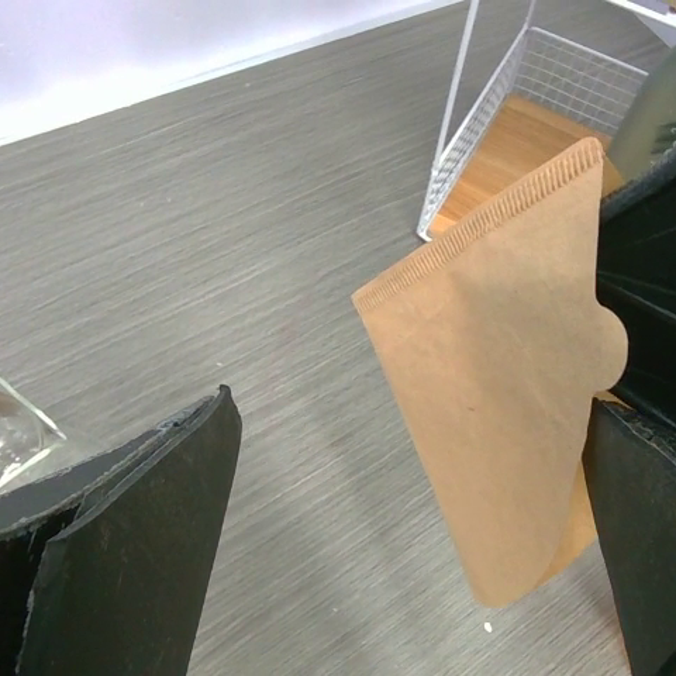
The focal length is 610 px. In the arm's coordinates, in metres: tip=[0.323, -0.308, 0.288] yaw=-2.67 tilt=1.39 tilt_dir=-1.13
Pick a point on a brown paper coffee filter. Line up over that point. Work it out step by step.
Brown paper coffee filter: at (497, 341)
Going straight down, the gripper lands at: (362, 580)
Offset right in the image ≈ 0.023 m
Offset up in the image ≈ 0.022 m
Image right, in the arm's axes = (cos(yaw), sin(yaw)) = (cos(-2.67), sin(-2.67)) = (-0.891, -0.454)
Image up, in the arm's axes = (-sin(yaw), cos(yaw)) = (0.454, -0.891)
Move = offset right × image right + offset up × image up = 0.023 × (-0.891, -0.454) + 0.022 × (0.454, -0.891) = (-0.011, -0.030) m
New position = tip + move = (0.323, -0.308) + (-0.011, -0.030) = (0.312, -0.338) m
Length of the move = √((-0.011)² + (-0.030)²) = 0.032 m
Lined up before the move (within 0.02 m)? 0.032 ≥ 0.02, so no
